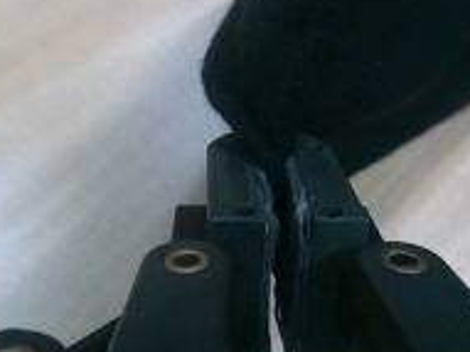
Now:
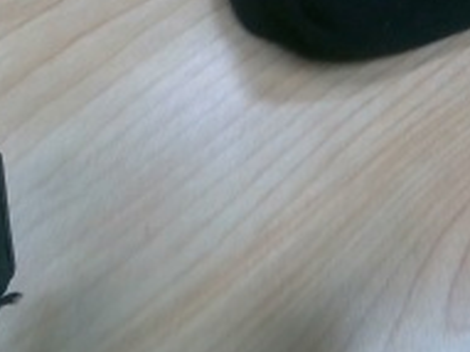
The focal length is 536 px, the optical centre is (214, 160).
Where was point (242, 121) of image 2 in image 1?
hidden
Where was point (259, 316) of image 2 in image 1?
out of view
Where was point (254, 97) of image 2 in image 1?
hidden
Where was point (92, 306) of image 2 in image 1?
out of view
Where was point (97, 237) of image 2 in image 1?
out of view
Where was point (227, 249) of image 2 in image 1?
out of view
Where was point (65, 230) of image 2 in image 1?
out of view
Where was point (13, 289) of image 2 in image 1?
out of view
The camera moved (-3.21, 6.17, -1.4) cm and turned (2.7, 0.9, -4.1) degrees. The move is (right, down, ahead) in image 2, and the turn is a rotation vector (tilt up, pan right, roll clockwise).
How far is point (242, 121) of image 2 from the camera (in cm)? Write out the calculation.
Same point in image 1: hidden, so can't triangulate
Estimated depth ≈ 14.5 cm
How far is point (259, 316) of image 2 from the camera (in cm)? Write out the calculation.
Same point in image 1: out of view, so can't triangulate
Estimated depth ≈ 12.1 cm
